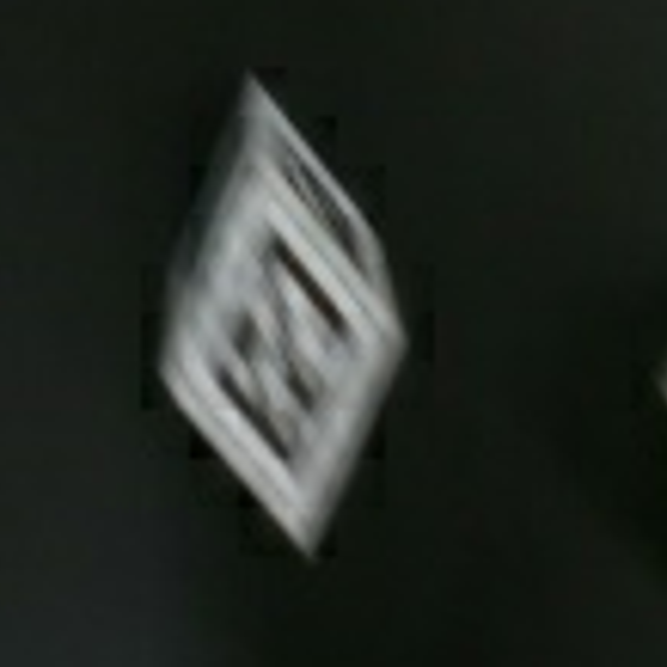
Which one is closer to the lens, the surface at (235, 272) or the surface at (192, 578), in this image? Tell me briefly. It looks like the surface at (235, 272) is nearer.
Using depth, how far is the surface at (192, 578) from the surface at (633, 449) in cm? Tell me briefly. They're about 9.9 cm apart.
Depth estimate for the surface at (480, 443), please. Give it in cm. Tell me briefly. The surface at (480, 443) sits about 21.4 cm away.
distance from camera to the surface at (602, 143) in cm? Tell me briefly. Roughly 20.4 cm.
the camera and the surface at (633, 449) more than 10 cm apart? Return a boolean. true
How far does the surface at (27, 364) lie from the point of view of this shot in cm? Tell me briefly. Roughly 20.2 cm.
